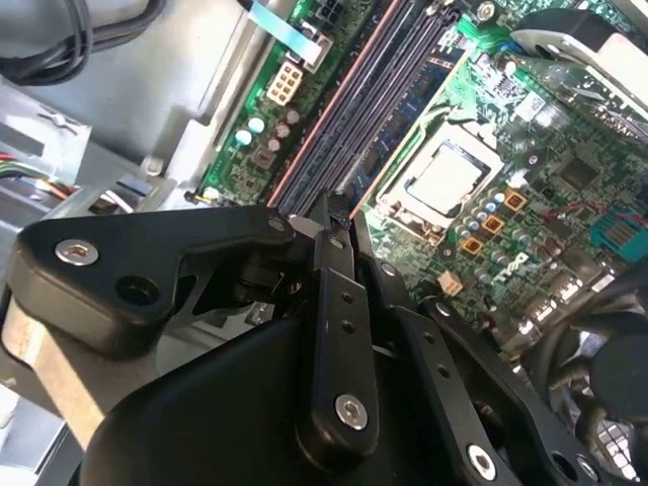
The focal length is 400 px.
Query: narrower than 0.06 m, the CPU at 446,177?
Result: yes
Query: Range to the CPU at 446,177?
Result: approx. 9.1 in
